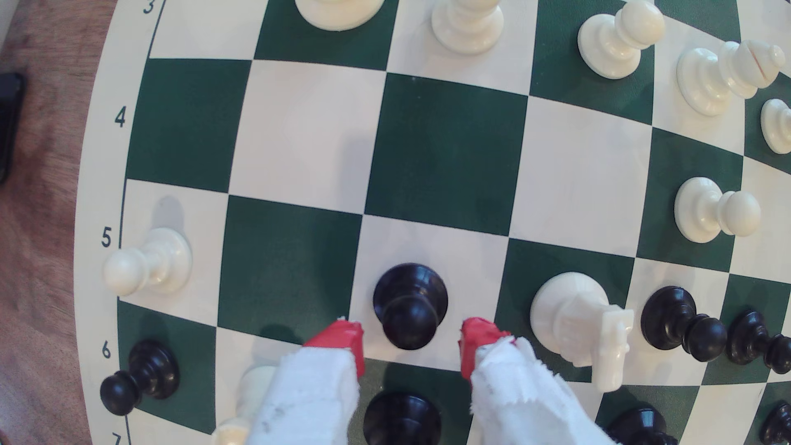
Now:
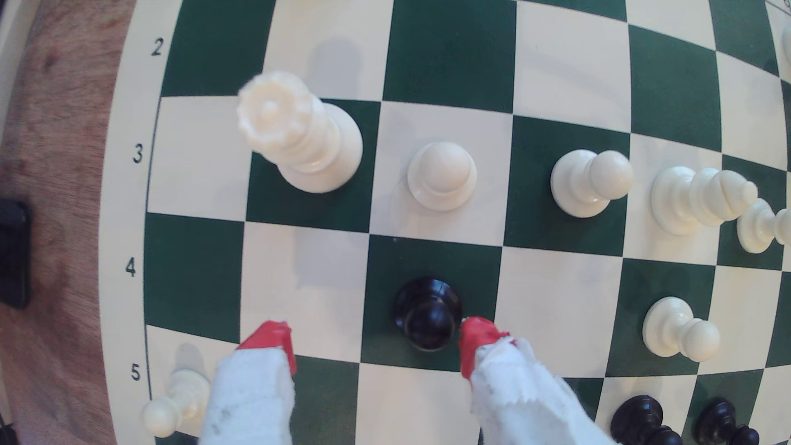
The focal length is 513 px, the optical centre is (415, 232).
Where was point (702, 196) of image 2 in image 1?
[732, 65]
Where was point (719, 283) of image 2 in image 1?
[747, 175]
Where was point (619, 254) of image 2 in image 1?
[649, 122]
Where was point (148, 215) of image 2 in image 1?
[150, 61]
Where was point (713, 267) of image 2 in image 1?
[741, 157]
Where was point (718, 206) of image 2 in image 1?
[750, 73]
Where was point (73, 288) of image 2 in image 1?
[55, 151]
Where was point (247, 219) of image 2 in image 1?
[256, 57]
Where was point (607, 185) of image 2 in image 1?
[641, 28]
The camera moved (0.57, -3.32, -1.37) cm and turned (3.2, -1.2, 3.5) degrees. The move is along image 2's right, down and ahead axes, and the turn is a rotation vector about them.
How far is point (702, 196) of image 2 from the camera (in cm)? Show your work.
Match in image 1: (732, 65)
Lens distortion: too large to triangulate
Depth ≈ 11.0 cm
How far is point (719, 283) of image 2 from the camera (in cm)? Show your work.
Match in image 1: (747, 175)
Lens distortion: too large to triangulate
Depth ≈ 13.5 cm
